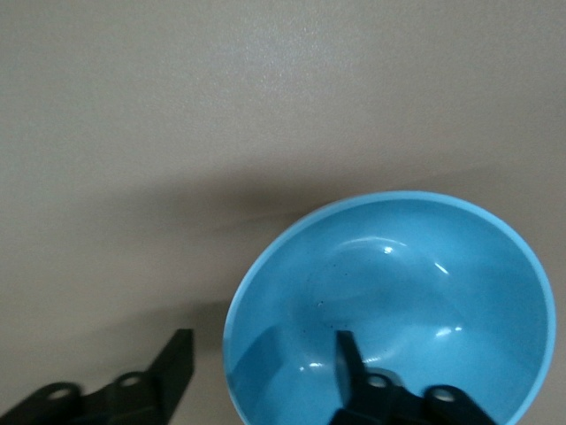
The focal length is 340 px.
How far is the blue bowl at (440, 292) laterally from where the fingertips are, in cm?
8.8 right
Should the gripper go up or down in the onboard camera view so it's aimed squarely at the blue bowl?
up
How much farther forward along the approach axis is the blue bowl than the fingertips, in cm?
0.8
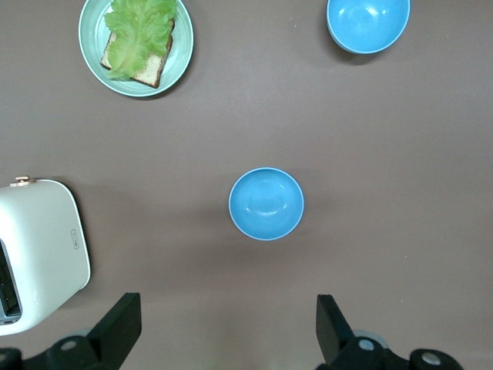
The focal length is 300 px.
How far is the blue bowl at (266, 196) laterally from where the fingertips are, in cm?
4.2 right
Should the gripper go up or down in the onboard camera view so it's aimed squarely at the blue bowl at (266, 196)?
up
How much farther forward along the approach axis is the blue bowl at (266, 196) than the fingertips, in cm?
40.8
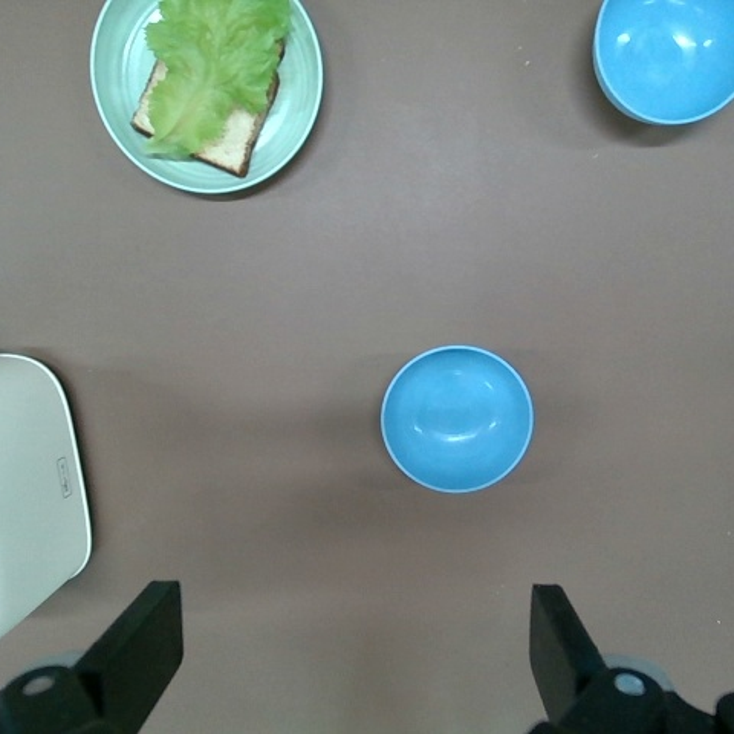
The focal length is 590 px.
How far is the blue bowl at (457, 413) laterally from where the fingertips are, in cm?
6.8 right
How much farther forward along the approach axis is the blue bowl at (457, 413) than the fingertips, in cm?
39.8
